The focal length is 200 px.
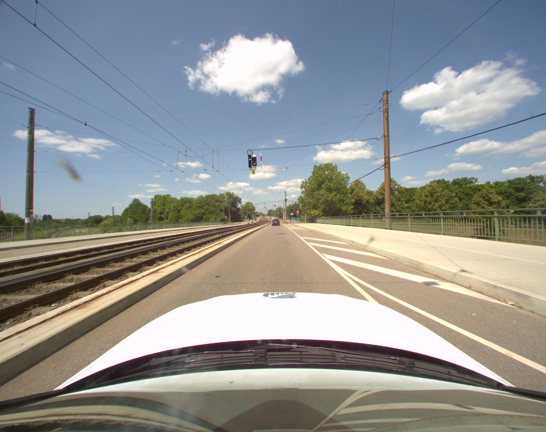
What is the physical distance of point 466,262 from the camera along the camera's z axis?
16.9ft

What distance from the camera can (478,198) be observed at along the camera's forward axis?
99.7ft

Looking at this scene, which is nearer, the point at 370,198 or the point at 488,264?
the point at 488,264

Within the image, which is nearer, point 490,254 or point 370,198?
point 490,254

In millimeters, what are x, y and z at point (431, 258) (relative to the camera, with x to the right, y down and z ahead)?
(4436, 1228, 5848)

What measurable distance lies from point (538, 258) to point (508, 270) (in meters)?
1.76

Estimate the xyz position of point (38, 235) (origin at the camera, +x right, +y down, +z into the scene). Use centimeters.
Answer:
(-2104, 178, 1800)

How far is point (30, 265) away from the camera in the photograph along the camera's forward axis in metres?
6.75

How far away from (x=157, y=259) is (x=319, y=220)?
37.1m

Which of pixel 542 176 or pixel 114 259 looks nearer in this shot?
pixel 114 259

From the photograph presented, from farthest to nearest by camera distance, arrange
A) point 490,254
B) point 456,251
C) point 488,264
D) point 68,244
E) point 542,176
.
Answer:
point 542,176, point 68,244, point 456,251, point 490,254, point 488,264

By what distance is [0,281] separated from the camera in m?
4.55

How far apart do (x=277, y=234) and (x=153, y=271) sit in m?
13.5

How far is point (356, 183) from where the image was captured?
59.1 metres

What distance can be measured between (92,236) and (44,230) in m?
3.32

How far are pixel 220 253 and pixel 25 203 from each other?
69.6 ft

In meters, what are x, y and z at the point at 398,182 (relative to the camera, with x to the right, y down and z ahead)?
(31.17, -8.22, 52.35)

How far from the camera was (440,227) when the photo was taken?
10.6m

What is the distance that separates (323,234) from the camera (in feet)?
55.7

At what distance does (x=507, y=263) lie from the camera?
480cm

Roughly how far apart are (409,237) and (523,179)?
233ft

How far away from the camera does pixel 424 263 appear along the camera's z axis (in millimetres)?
5533

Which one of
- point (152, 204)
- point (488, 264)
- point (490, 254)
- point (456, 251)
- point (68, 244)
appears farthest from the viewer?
point (152, 204)
